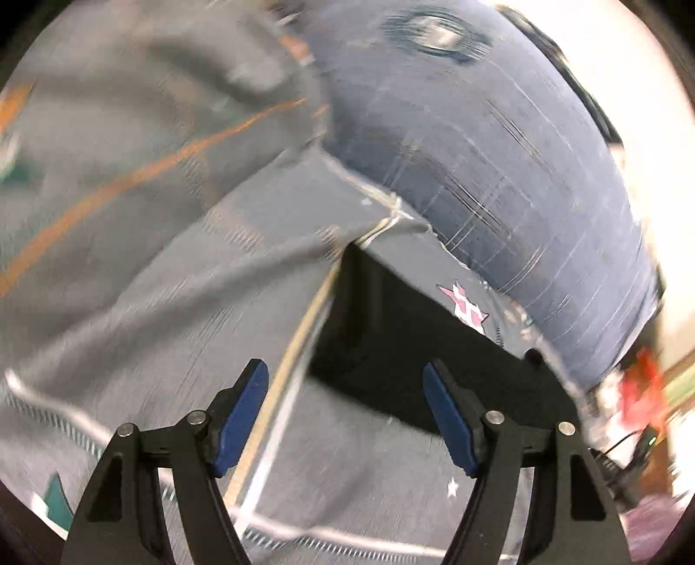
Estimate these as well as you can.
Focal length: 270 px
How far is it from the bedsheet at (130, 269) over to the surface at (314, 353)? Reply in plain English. The distance is about 12.8 cm.
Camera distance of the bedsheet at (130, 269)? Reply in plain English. It's 11.7 cm away.
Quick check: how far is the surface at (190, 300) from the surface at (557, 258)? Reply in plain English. They're about 58.6 cm apart.
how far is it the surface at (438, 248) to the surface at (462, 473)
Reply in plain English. Somewhere around 30.1 cm.
